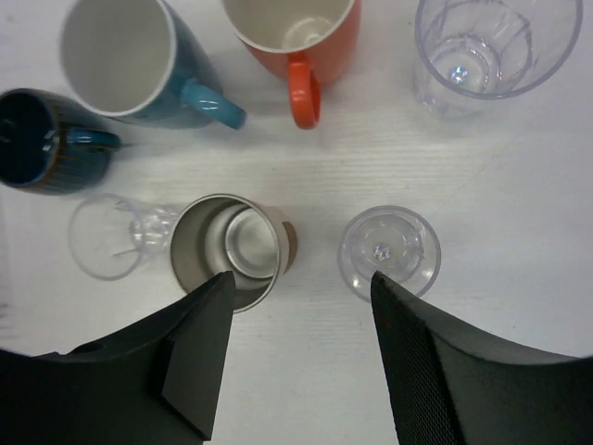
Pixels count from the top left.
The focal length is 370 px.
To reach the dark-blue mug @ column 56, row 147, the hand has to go left.
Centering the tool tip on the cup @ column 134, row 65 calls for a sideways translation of 12 cm left.
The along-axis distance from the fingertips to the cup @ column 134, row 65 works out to 17 cm.
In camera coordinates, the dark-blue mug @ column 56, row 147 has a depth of 27 cm.
